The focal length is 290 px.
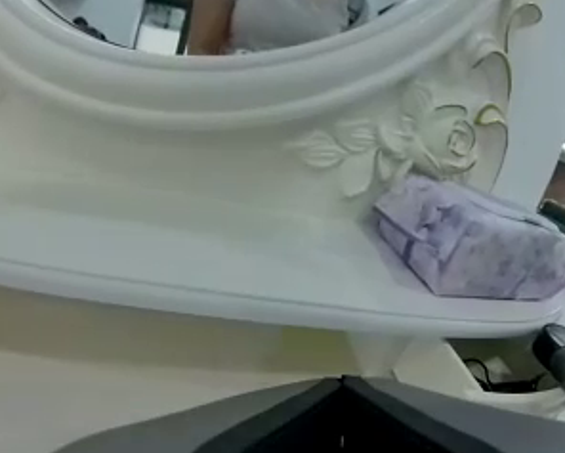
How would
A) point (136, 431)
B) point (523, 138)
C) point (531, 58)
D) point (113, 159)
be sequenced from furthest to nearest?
point (523, 138) > point (531, 58) > point (113, 159) > point (136, 431)

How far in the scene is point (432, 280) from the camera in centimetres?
16.2

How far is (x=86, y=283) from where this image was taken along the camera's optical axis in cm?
11.7

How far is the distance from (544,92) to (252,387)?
45.7 cm

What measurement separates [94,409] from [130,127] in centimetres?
17.7

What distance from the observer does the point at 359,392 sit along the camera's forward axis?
8.8cm

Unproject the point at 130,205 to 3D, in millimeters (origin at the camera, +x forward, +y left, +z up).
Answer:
(196, 105, 15)

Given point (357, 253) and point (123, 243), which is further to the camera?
point (357, 253)

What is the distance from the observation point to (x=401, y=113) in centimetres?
21.6

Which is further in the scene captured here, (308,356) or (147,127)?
(308,356)

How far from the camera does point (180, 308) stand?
125mm

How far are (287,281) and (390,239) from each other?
0.10 metres

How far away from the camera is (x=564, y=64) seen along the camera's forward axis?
9.51 inches

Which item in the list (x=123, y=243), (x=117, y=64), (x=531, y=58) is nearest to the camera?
(x=123, y=243)

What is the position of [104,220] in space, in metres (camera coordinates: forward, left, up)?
(0.164, 0.106, 0.004)

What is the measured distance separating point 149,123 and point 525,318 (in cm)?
30.2

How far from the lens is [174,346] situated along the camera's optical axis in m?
0.20

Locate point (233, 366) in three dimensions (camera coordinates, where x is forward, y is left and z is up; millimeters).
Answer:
(198, 37, -99)

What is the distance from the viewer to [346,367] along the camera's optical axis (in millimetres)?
213

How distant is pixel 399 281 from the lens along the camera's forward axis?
0.17m

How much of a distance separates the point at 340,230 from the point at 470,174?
140 mm

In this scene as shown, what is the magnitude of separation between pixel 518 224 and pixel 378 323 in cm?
12.0
